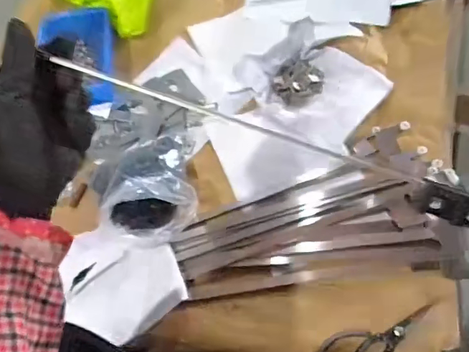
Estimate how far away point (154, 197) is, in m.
0.67
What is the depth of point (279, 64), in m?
0.81
